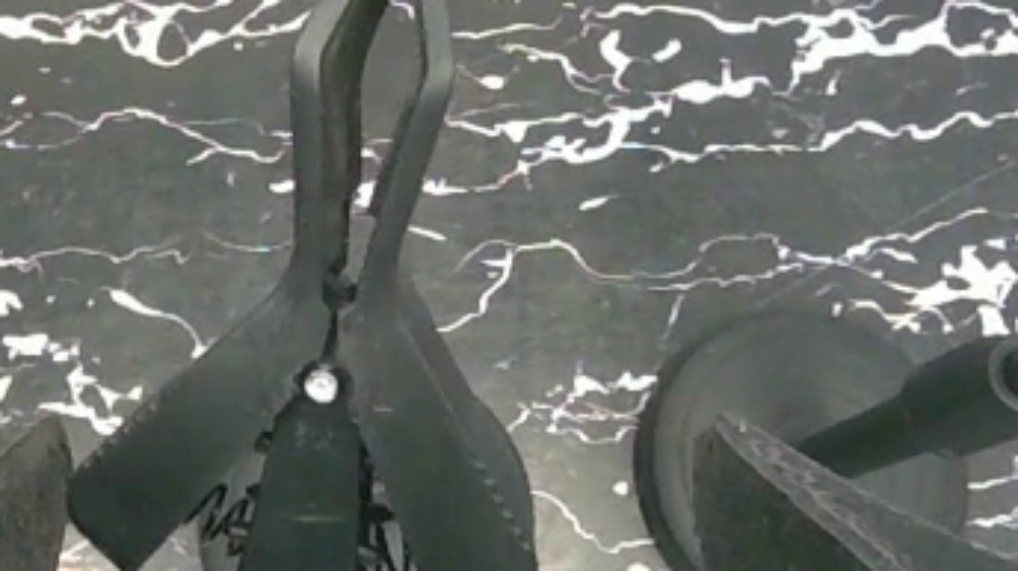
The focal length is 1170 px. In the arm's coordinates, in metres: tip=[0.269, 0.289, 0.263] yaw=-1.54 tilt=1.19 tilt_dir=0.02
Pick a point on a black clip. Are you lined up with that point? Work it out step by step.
Black clip: pixel (341, 368)
Where the gripper would land if it went straight down: (374, 444)
Error right in the picture ≈ -0.004 m
Error up in the picture ≈ 0.001 m
Picture right, in the arm's axes = (cos(yaw), sin(yaw)) = (cos(-1.54), sin(-1.54)) = (0.031, -1.000)
Picture up, in the arm's axes = (-sin(yaw), cos(yaw)) = (1.000, 0.031)
Move = error right × picture right + error up × picture up = -0.004 × (0.031, -1.000) + 0.001 × (1.000, 0.031) = (0.001, 0.004) m
Goal = tip + move = (0.269, 0.289) + (0.001, 0.004) = (0.270, 0.293) m
Length of the move = √(0.001² + 0.004²) = 0.004 m
Lined up (within 0.02 m)? 0.004 < 0.02, so yes
